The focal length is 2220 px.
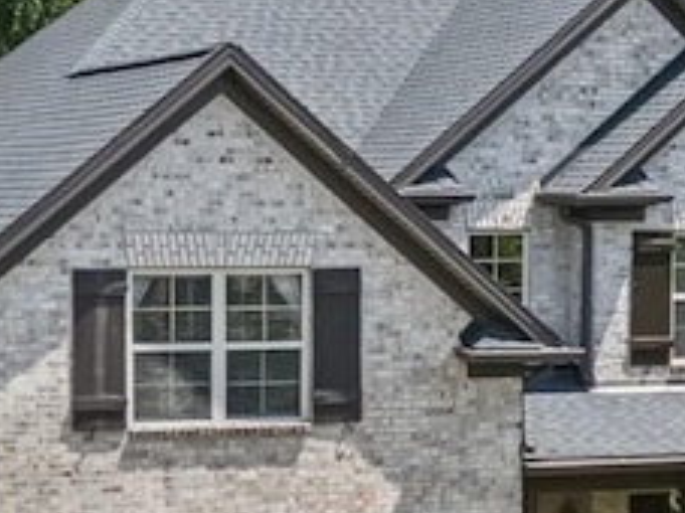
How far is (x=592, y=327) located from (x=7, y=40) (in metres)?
11.1

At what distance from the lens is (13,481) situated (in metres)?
19.3

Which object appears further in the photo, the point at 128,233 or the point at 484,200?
the point at 484,200

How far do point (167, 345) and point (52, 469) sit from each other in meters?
1.53

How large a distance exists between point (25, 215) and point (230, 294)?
83.5 inches

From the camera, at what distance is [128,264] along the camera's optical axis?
1968 centimetres

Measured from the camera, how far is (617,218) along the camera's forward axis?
24457 millimetres

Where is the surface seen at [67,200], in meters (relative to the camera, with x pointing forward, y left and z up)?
(19.34, 2.38, 0.48)

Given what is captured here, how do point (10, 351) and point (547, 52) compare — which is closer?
point (10, 351)

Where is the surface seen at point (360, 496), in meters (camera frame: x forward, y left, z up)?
(20.58, -0.17, -2.23)

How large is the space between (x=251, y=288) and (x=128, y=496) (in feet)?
7.28

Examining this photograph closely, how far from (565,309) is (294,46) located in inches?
185

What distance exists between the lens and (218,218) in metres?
20.0

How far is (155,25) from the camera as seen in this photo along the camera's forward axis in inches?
1018

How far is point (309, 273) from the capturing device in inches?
801

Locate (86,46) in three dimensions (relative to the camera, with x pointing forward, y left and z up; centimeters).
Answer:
(2564, 294, 240)

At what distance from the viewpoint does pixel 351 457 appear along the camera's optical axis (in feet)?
67.4

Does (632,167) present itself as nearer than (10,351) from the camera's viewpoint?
No

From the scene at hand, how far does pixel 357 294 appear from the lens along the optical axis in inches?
806

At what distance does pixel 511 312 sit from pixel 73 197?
4.32m

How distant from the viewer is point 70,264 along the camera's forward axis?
19.5 m
